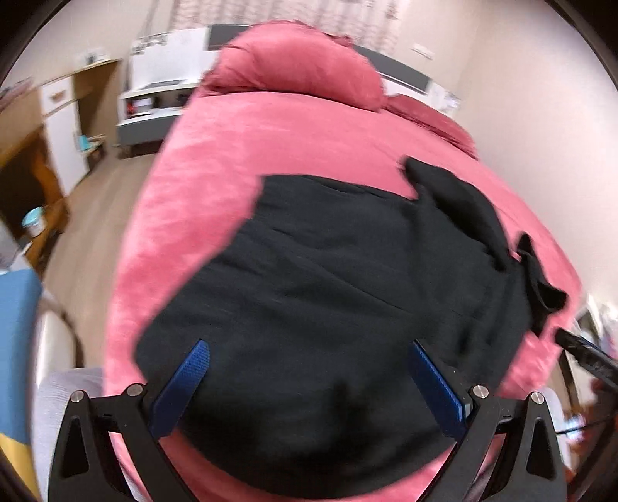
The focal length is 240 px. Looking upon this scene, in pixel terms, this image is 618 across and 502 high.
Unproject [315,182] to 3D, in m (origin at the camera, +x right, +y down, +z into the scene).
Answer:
(0.011, -0.113, 0.301)

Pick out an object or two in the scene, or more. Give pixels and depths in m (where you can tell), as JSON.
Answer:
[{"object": "sleeve", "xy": [456, 197], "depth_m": 0.366}, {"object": "small pale blue cup", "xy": [33, 224]}, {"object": "big pink pillow", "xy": [297, 65], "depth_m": 0.760}, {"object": "blue cushion", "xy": [15, 347]}, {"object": "black coat", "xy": [328, 293], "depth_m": 0.206}, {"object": "pink bedspread", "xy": [309, 131], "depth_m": 0.538}]

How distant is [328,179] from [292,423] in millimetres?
294

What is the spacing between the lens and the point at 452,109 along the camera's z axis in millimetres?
1820

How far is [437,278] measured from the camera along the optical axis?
0.27 metres

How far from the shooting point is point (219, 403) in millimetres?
136

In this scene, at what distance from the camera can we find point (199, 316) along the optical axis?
0.16 m

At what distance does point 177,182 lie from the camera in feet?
1.06

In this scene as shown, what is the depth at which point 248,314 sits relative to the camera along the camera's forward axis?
0.561 ft

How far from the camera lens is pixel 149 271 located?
22.9 cm

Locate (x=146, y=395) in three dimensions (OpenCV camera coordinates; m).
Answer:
(-0.055, 0.044, 0.059)

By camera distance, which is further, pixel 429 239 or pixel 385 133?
pixel 385 133

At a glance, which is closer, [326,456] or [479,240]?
[326,456]

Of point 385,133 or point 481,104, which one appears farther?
point 481,104

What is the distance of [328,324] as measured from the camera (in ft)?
0.63

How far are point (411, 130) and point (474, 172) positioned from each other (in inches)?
14.34

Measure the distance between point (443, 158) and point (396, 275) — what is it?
0.78 m

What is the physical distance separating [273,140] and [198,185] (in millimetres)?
220
